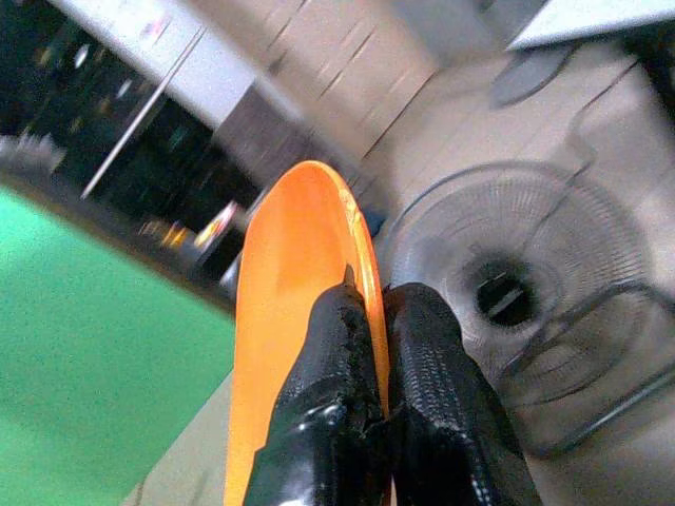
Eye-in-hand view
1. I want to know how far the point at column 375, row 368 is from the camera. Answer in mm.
69 millimetres.
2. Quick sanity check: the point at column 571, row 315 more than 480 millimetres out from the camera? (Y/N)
Y.
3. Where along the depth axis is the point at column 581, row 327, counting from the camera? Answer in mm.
847 millimetres.
